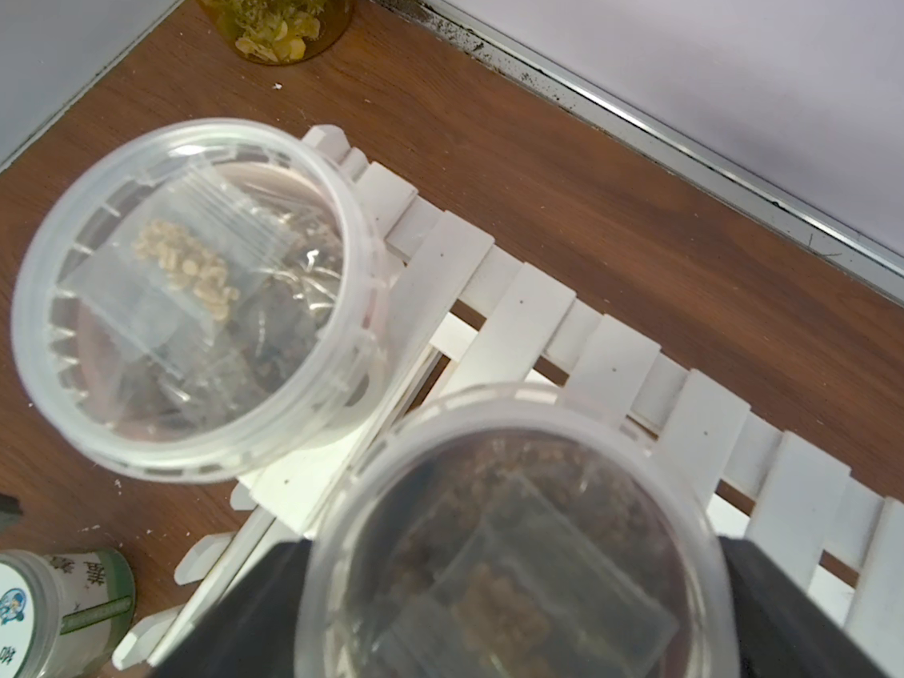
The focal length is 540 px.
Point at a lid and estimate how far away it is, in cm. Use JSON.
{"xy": [517, 607], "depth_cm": 8.2}
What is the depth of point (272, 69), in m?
0.574
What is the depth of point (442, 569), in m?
0.084
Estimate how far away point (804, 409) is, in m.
0.437
